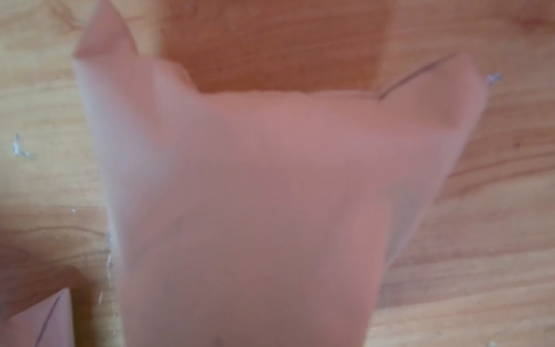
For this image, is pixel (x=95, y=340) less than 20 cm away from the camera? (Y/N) Y
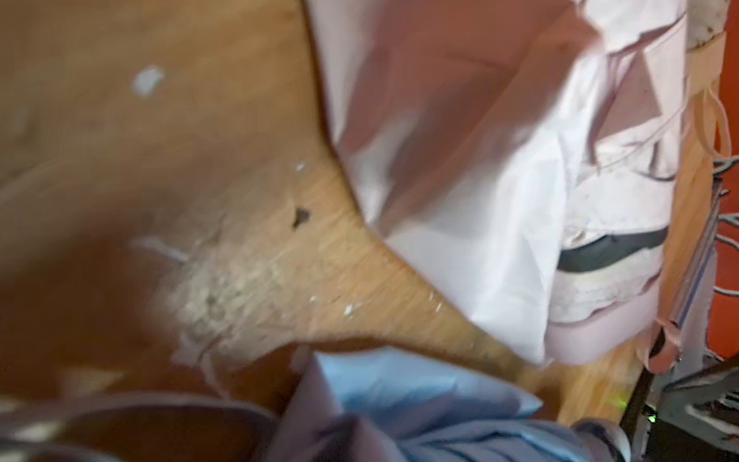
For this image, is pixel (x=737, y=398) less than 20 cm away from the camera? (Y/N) N
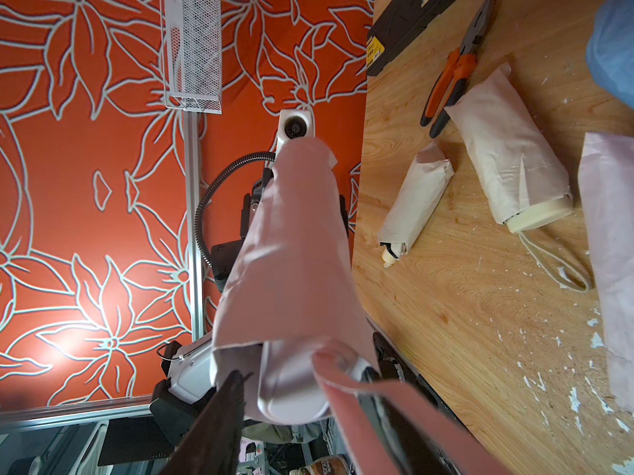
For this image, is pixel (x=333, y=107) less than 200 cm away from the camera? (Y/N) Y
